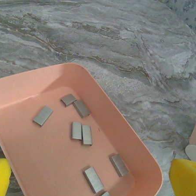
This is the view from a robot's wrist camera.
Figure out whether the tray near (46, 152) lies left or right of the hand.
left
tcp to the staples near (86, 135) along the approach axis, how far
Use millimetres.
111
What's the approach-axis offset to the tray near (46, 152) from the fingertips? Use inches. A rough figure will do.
3
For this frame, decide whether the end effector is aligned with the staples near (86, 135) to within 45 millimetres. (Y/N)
N
